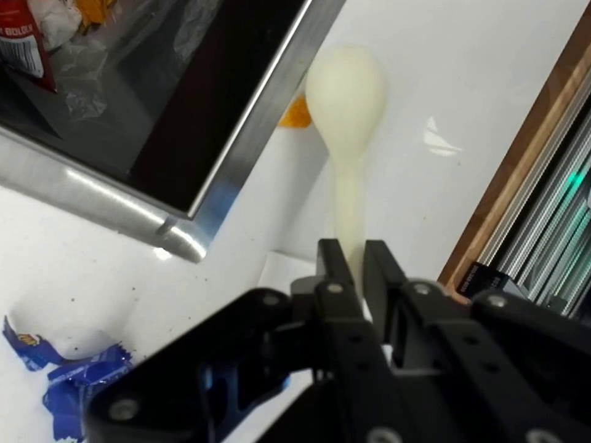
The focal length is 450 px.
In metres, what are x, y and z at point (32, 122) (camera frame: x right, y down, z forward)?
(-0.241, -0.091, 0.401)

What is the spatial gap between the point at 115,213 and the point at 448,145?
0.721ft

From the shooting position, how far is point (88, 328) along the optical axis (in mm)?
182

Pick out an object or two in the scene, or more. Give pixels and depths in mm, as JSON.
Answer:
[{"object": "red snack packet", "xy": [16, 42], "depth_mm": 364}, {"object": "orange scrap", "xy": [296, 114], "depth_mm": 214}, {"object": "pale cream spoon", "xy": [346, 93], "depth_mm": 198}, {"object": "blue wrapper", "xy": [86, 375], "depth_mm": 180}]

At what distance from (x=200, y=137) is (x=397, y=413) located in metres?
0.164

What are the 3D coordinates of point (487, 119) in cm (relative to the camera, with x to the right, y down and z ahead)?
(13.2, -7.1, 32.2)

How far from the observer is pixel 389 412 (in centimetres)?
7.5

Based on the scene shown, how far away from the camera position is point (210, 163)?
0.197 meters

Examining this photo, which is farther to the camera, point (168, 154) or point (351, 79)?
point (168, 154)

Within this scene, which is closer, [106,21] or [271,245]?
[271,245]

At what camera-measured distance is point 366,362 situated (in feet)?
0.298

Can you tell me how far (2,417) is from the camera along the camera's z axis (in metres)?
0.170

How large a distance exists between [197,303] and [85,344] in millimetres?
52

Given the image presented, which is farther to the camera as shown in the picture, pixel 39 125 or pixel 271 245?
pixel 39 125

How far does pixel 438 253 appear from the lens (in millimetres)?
339

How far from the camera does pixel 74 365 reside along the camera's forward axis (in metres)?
0.171

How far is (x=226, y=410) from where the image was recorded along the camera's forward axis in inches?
3.98

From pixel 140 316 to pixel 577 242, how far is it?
20.75 inches
